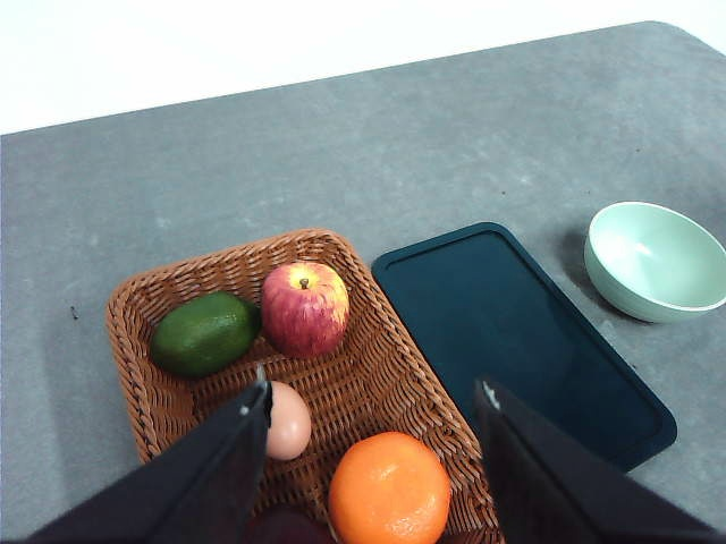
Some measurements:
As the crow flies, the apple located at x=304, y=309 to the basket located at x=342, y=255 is 8.1 centimetres.
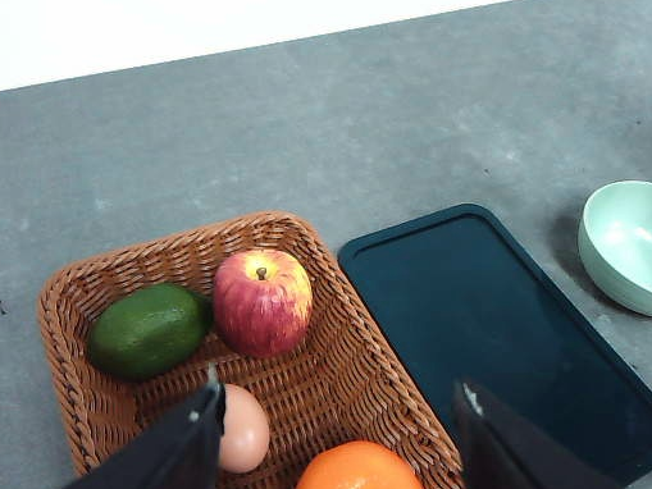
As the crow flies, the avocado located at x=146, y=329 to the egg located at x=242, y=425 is 9.1 centimetres.
